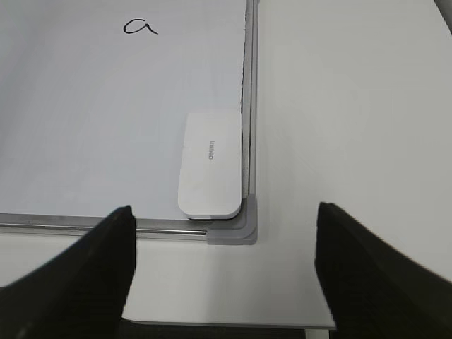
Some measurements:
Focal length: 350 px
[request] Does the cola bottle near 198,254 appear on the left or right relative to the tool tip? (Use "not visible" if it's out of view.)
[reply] not visible
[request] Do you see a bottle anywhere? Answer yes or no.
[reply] no
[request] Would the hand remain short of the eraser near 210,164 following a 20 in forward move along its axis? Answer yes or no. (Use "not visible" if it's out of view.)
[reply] no
